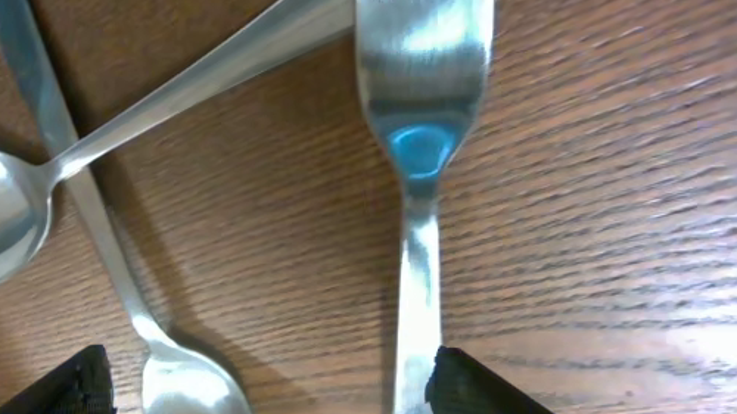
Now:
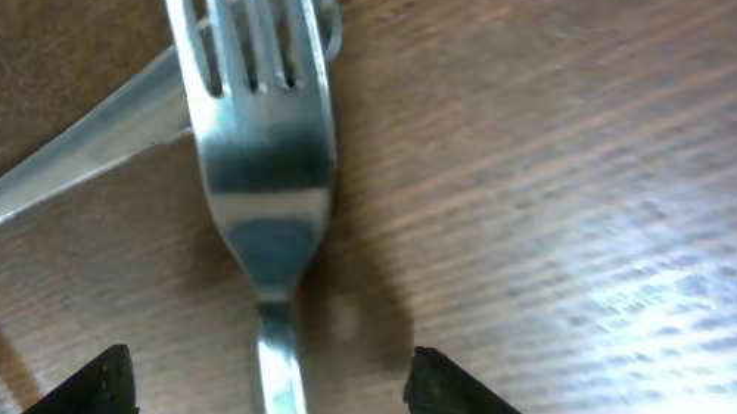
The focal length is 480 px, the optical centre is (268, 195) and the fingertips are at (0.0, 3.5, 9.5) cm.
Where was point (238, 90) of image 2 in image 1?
out of view
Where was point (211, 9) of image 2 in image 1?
out of view
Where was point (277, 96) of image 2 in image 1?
out of view
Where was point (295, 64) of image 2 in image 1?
out of view
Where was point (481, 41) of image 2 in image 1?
out of view
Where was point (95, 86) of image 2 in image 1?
out of view
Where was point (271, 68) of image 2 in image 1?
out of view
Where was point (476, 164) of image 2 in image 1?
[642, 62]
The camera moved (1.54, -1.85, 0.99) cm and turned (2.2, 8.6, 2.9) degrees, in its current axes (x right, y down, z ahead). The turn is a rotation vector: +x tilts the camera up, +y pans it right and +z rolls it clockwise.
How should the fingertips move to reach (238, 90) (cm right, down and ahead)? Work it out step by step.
Match in image 1: out of view, so can't triangulate
Depth by eye ≈ 8.2 cm
Right of the camera = (x − centre x) × depth ÷ focal length = (238 − 268) × 8.2 ÷ 480 = -0.5 cm
Down from the camera = (y − centre y) × depth ÷ focal length = (90 − 195) × 8.2 ÷ 480 = -1.8 cm
From the fingertips = (right, down, depth) − fingertips = (-0.5, -1.8, 8.2) − (0.0, 3.5, 9.5) = (-0.5, -5.3, -1.3) cm
Between the fingers? no
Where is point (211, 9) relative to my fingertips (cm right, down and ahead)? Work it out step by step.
Match in image 1: out of view, so can't triangulate
Depth by eye ≈ 8.2 cm
Right of the camera = (x − centre x) × depth ÷ focal length = (211 − 268) × 8.2 ÷ 480 = -1.0 cm
Down from the camera = (y − centre y) × depth ÷ focal length = (9 − 195) × 8.2 ÷ 480 = -3.2 cm
From the fingertips = (right, down, depth) − fingertips = (-1.0, -3.2, 8.2) − (0.0, 3.5, 9.5) = (-1.0, -6.7, -1.3) cm
Between the fingers? no
